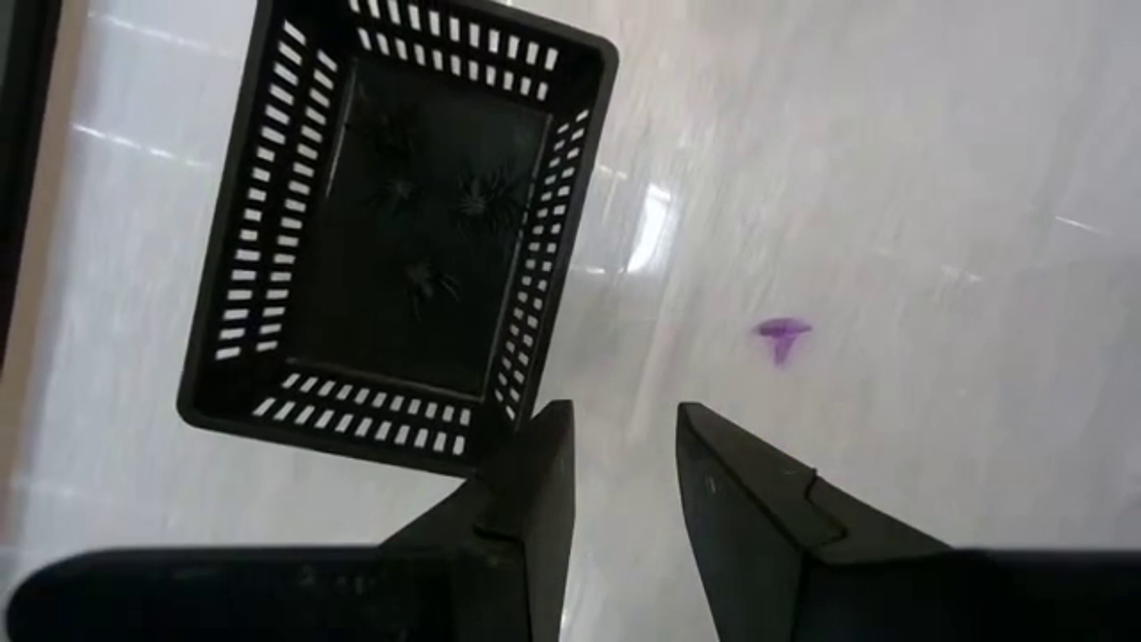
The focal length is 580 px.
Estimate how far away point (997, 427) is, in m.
0.289
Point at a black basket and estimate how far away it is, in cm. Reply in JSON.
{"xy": [402, 234], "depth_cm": 23.6}
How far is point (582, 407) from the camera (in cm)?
25.9
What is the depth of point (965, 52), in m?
0.264
